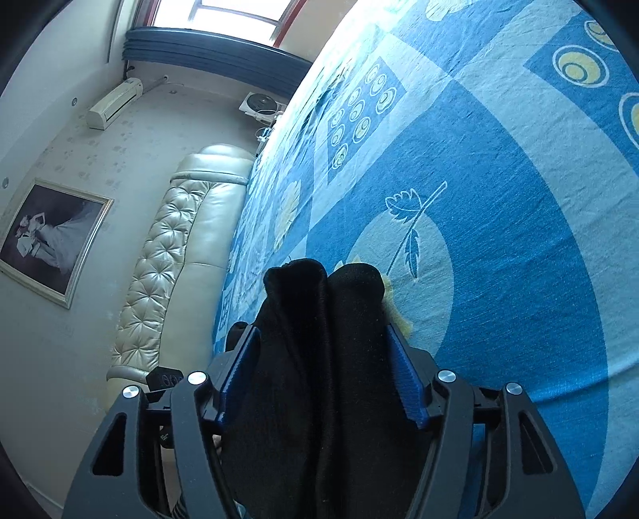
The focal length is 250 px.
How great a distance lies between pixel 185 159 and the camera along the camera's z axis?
4.855ft

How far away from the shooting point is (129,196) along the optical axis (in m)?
1.327

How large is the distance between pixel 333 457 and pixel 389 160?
0.655 ft

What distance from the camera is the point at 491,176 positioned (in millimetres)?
90

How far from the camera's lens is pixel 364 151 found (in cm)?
21.9

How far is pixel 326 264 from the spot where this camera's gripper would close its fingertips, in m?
0.107

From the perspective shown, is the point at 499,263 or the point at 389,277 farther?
the point at 389,277

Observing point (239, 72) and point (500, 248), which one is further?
point (239, 72)

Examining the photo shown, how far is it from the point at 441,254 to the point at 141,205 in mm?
1885

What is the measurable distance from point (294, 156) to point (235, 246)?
76.1 cm

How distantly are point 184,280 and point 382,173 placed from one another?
1208 mm

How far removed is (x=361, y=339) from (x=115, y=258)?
67.33 inches

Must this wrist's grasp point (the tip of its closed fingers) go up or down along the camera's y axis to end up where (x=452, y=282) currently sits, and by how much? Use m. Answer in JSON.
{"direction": "up", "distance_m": 0.029}

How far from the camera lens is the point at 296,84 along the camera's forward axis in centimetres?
219.2

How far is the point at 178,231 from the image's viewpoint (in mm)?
1229

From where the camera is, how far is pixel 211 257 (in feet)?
3.922

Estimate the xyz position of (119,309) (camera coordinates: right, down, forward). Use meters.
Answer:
(-1.219, 0.261, 1.067)

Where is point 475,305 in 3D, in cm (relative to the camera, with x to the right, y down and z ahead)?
(6.5, 1.7, 8.8)

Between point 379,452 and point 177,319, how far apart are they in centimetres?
119.4

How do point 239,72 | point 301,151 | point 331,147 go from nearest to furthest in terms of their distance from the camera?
point 331,147, point 301,151, point 239,72

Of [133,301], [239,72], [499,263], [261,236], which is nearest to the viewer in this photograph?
[499,263]

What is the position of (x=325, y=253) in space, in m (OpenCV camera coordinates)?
(0.003, -0.012, 0.236)

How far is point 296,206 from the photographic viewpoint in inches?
15.03

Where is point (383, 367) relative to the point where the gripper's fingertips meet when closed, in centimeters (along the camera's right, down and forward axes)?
(2.8, 1.1, -2.5)

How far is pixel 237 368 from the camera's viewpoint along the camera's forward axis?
8.5 centimetres

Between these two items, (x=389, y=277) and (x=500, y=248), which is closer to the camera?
(x=500, y=248)

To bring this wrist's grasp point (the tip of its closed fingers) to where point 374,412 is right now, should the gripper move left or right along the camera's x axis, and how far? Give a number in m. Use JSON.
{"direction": "right", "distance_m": 0.022}
